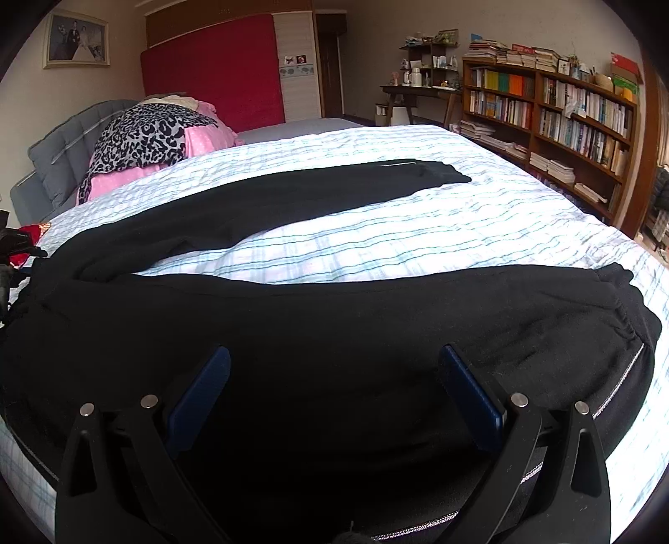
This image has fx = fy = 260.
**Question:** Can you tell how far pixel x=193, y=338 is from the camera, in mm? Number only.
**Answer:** 156

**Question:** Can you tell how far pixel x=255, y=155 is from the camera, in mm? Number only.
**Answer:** 516

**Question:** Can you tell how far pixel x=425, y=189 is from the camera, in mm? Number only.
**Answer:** 332

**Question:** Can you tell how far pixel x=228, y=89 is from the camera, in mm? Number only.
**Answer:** 2454

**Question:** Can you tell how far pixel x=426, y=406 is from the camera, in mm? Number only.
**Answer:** 107

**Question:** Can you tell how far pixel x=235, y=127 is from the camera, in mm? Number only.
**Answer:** 2783

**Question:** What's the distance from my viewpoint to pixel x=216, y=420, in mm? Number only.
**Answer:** 109

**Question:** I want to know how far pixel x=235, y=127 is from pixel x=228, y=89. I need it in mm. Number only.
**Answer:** 547

